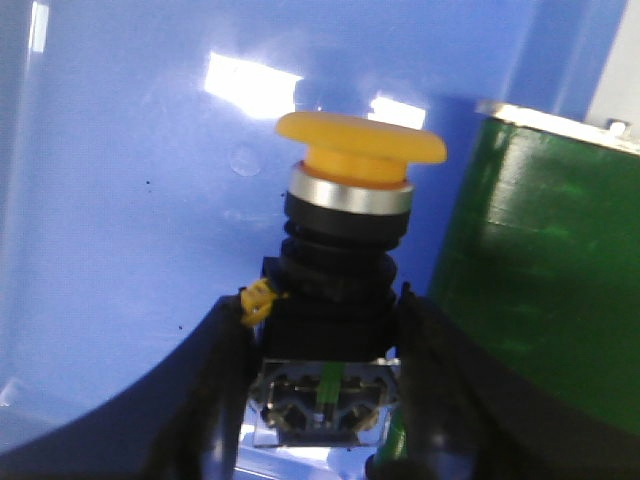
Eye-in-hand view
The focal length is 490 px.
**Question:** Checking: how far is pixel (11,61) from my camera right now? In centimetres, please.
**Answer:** 22.5 centimetres

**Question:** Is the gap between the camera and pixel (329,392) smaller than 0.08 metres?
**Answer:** No

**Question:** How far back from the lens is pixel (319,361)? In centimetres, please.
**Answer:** 11.8 centimetres

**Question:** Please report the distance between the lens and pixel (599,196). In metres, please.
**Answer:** 0.158 metres

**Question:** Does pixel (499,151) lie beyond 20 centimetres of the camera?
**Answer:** No

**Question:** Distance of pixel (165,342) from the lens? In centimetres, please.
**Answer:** 25.7 centimetres

